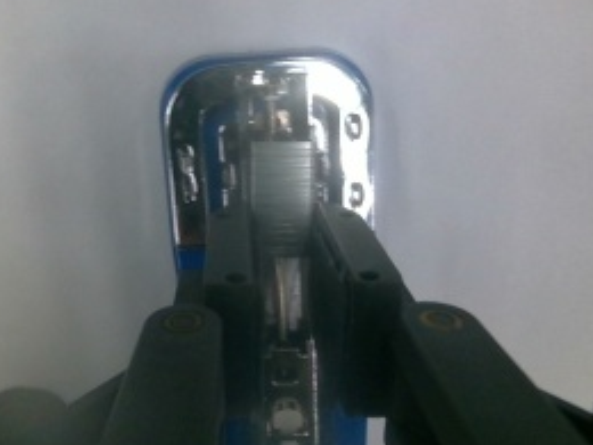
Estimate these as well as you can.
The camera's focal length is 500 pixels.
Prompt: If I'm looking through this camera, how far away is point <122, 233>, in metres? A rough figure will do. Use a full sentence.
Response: The depth of point <122, 233> is 0.14 m.

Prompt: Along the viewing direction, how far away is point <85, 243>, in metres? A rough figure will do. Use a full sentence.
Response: From where the picture was taken, point <85, 243> is about 0.14 m away.

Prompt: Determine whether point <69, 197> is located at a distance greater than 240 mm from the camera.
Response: No

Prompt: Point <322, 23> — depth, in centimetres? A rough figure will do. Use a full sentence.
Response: Point <322, 23> sits 14 cm from the camera.

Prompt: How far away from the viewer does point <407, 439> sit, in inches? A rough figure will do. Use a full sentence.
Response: Relative to the camera, point <407, 439> sits at a depth of 3 in.

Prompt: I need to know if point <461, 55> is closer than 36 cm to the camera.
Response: Yes

